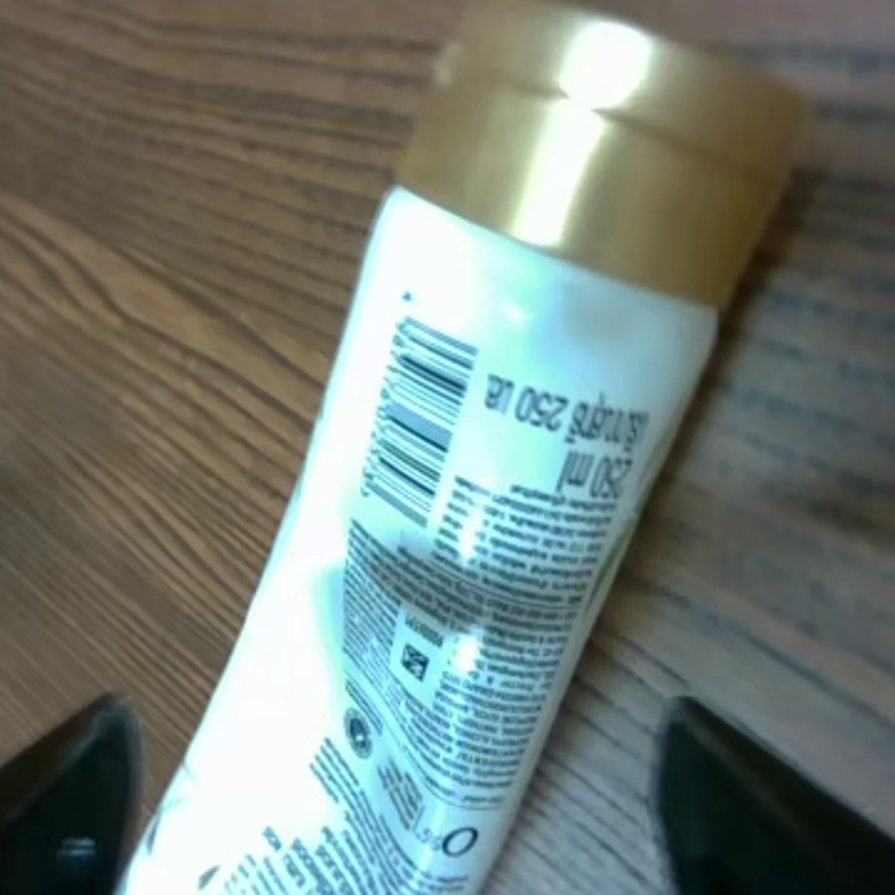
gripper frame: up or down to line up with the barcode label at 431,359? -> up
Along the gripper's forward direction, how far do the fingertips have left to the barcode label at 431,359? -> about 2.4cm
